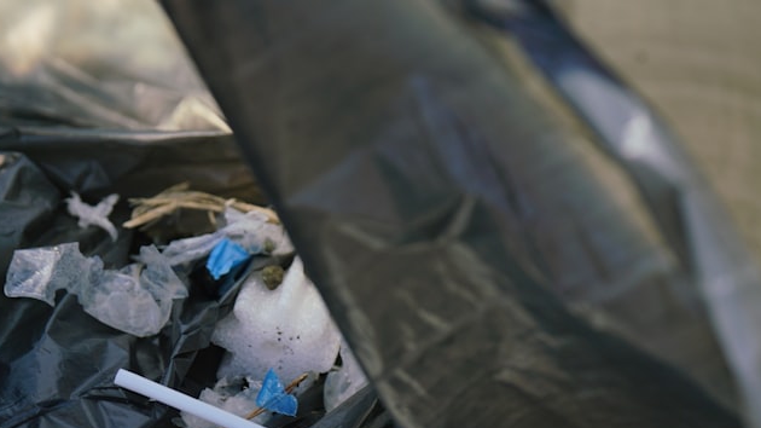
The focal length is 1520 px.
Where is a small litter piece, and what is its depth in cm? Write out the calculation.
Pixel: (99, 285)
Edge pixels: (7, 269), (184, 298)
Span in pixels = √((184 − 7)² + (298 − 269)²) = 179 px
Real span ≈ 8.3 cm
Distance = focal length × real span ÷ span in pixels = 1520 × 8.3 ÷ 179 = 70.5 cm
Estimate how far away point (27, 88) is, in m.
0.83
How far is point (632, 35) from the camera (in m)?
0.49
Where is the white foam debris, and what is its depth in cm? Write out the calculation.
Pixel: (278, 329)
Edge pixels: (213, 342), (329, 317)
Span in pixels = √((329 − 213)² + (342 − 317)²) = 119 px
Real span ≈ 5.5 cm
Distance = focal length × real span ÷ span in pixels = 1520 × 5.5 ÷ 119 = 70.3 cm
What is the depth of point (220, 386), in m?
0.71
